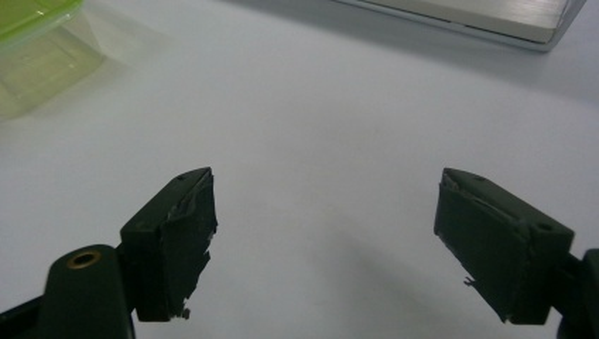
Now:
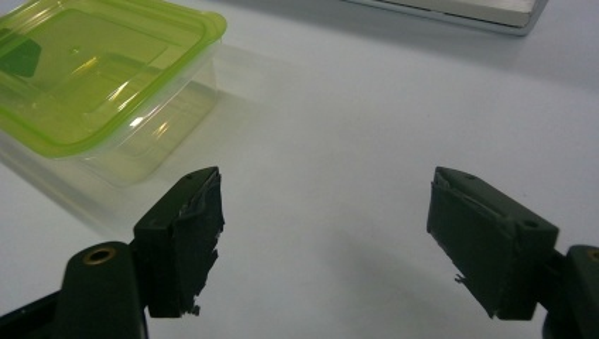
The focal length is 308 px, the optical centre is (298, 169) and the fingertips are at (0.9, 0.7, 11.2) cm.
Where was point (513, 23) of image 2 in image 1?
[535, 38]
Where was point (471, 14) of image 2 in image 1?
[490, 27]
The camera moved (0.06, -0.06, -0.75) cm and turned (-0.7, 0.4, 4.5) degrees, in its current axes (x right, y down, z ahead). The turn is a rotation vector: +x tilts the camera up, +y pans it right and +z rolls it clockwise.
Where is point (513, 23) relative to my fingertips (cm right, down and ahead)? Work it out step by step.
Same point in image 1: (535, 38)
Lens distortion: small
With the camera's turn undone = (535, 38) rotated by (0.7, -0.4, -4.5) degrees = (522, 16)
Parallax in x = 522 − 513 = 9 px, too small to triangulate
Depth by eye ≈ 19.8 cm
Right of the camera = (x − centre x) × depth ÷ focal length = (513 − 298) × 19.8 ÷ 308 = 13.8 cm
Down from the camera = (y − centre y) × depth ÷ focal length = (23 − 169) × 19.8 ÷ 308 = -9.4 cm
From the fingertips = (right, down, depth) − fingertips = (13.8, -9.4, 19.8) − (0.9, 0.7, 11.2) = (12.9, -10.1, 8.6) cm
Would the fingertips close on that exact spot? no
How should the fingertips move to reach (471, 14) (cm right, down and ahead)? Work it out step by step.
Same point in image 1: (490, 27)
Lens distortion: small
With the camera's turn undone = (490, 27) rotated by (0.7, -0.4, -4.5) degrees = (476, 8)
Parallax in y = 8 − 14 = -6 px, too small to triangulate
Depth by eye ≈ 20.8 cm
Right of the camera = (x − centre x) × depth ÷ focal length = (471 − 298) × 20.8 ÷ 308 = 11.7 cm
Down from the camera = (y − centre y) × depth ÷ focal length = (14 − 169) × 20.8 ÷ 308 = -10.5 cm
From the fingertips = (right, down, depth) − fingertips = (11.7, -10.5, 20.8) − (0.9, 0.7, 11.2) = (10.8, -11.2, 9.6) cm
Would the fingertips close on that exact spot? no
